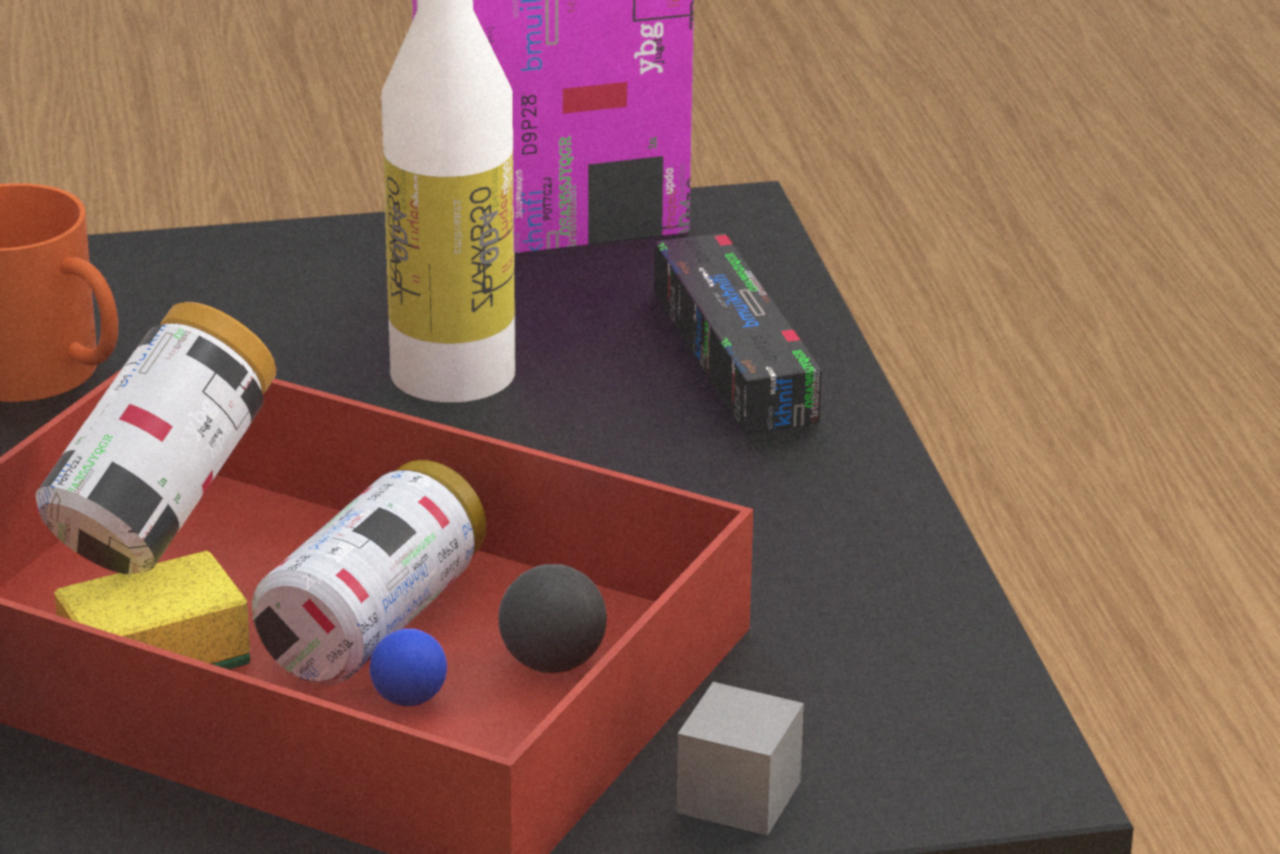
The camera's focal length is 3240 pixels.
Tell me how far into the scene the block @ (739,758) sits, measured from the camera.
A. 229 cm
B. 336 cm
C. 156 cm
C. 156 cm
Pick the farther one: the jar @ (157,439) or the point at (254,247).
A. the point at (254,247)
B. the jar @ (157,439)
A. the point at (254,247)
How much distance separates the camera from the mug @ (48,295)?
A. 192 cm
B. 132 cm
A. 192 cm
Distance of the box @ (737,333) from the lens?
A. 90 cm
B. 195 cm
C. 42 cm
B. 195 cm
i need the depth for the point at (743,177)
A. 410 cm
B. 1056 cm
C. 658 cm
A. 410 cm
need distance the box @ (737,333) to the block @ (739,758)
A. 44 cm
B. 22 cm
A. 44 cm
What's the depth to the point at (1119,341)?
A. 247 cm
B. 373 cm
B. 373 cm
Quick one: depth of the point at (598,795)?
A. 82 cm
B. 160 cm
B. 160 cm
